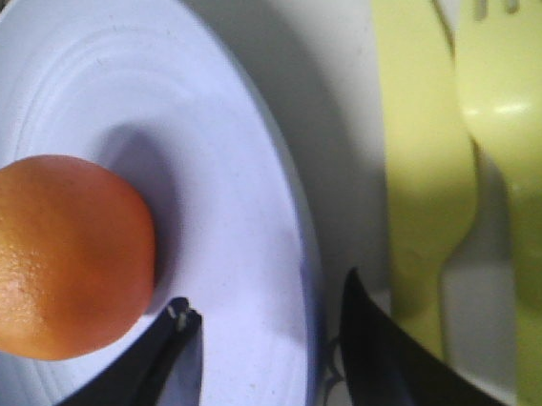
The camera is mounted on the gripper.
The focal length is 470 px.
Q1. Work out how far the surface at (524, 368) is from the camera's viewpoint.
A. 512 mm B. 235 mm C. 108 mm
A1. C.

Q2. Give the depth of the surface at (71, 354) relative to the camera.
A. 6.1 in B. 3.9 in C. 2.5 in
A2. A.

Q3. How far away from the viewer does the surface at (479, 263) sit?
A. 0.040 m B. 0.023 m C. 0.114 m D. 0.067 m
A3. C.

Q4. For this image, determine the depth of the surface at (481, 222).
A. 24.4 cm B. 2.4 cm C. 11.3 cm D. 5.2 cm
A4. C.

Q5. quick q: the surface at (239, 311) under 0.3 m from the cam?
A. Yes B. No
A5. A.

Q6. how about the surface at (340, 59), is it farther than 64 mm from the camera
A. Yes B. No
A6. A.

